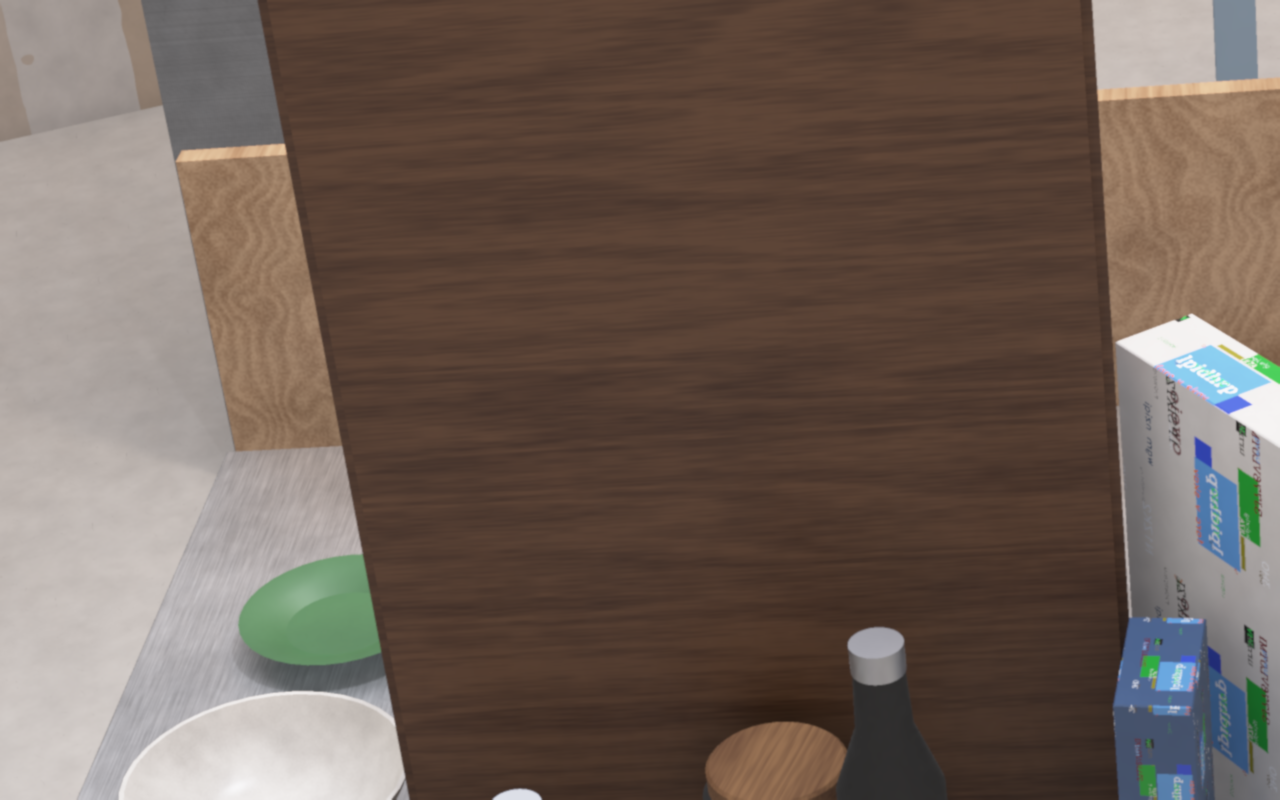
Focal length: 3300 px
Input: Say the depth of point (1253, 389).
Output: It's 1.79 m away.
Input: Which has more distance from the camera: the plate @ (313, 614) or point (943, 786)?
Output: The plate @ (313, 614) lies farther out.
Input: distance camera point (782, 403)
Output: About 1.83 m from the camera.
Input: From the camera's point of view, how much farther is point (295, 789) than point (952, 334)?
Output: Just about 0.30 m.
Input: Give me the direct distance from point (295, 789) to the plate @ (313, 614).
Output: Around 0.21 m, point to point.
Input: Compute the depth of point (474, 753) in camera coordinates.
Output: It's 1.97 m away.
